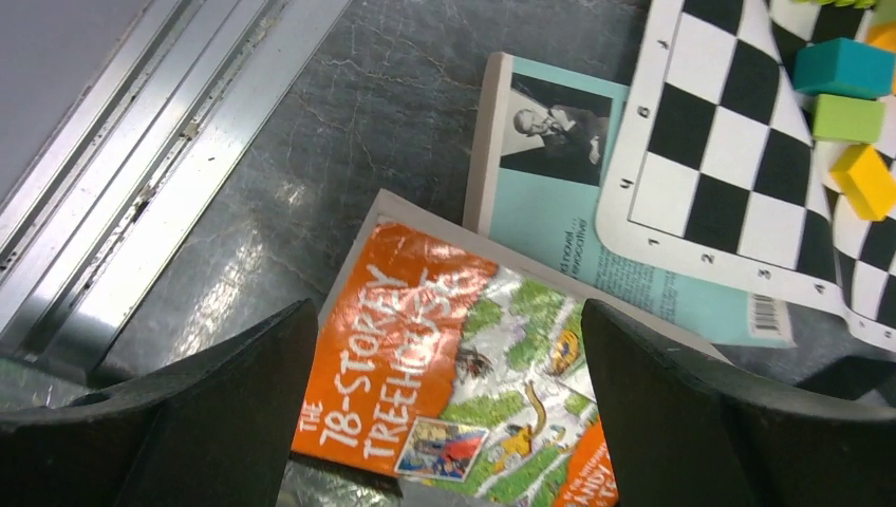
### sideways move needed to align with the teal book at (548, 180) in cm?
Right: 4.8 cm.

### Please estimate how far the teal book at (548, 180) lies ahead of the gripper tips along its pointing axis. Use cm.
8.8 cm.

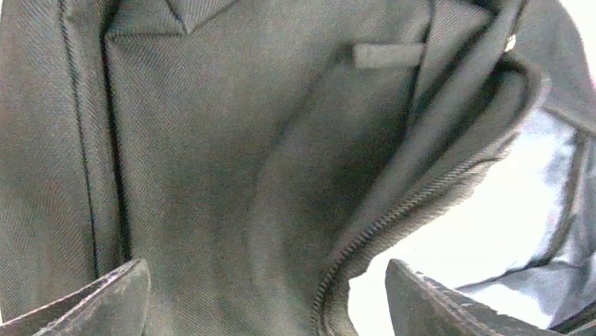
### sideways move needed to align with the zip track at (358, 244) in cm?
Right: 3.0 cm.

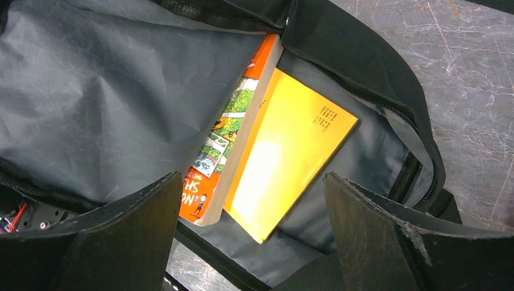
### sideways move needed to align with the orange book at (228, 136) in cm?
Left: 2.4 cm.

